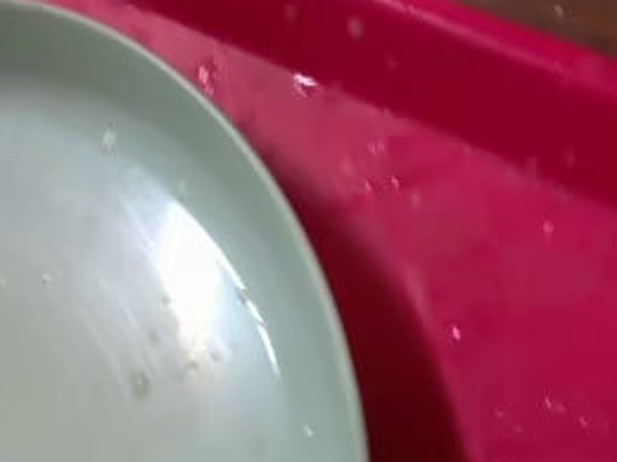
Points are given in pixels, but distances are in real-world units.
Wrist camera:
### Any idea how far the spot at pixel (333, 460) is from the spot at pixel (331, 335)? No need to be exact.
0.02 meters.

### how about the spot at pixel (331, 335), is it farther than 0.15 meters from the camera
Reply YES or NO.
NO.

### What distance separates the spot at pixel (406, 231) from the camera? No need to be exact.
0.12 meters.

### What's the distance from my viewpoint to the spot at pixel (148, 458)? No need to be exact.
0.12 meters.

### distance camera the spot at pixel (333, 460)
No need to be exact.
0.11 meters.

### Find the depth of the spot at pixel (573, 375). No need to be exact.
0.11 meters.

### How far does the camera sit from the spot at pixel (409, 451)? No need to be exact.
0.11 meters.

